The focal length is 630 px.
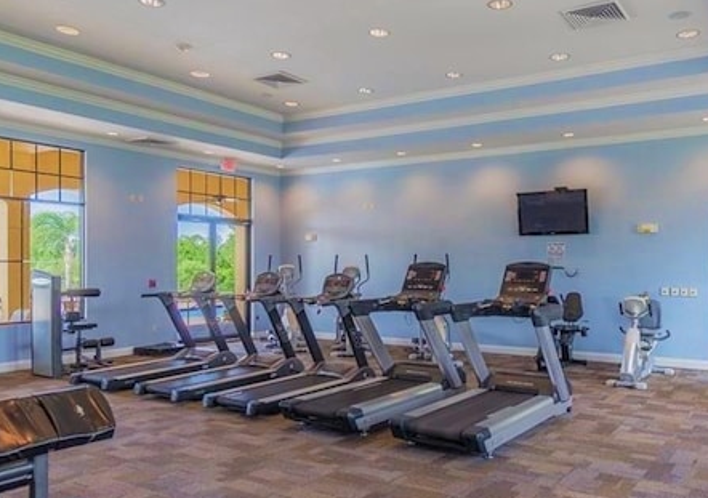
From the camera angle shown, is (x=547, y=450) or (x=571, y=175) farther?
(x=571, y=175)

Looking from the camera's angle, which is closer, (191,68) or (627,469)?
(627,469)

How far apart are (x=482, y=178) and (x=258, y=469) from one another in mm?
6573

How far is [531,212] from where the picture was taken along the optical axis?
29.9ft

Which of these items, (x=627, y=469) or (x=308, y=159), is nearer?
(x=627, y=469)

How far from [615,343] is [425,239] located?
11.0 feet

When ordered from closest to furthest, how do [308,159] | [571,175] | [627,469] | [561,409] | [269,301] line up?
[627,469] < [561,409] < [269,301] < [571,175] < [308,159]

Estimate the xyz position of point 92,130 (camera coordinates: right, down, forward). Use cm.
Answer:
(-349, -158, 847)

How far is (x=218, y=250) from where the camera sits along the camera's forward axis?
11.0 metres

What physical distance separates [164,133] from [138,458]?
5176 mm

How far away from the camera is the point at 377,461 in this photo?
4.56m

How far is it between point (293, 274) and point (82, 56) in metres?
3.99

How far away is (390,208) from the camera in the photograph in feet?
35.2

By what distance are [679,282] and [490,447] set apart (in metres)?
4.96

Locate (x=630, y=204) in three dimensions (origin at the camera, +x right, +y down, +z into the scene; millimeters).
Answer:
(3788, -613, 8514)

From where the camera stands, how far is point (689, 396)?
258 inches

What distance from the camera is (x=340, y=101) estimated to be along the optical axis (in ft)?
29.9

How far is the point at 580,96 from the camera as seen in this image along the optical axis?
7.59 metres

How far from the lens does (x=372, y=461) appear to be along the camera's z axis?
4.56 metres

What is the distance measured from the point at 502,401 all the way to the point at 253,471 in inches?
95.1

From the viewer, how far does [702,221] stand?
7.98m

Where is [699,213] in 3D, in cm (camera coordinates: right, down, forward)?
(446, -45, 800)

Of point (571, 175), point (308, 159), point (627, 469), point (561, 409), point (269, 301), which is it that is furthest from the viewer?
point (308, 159)
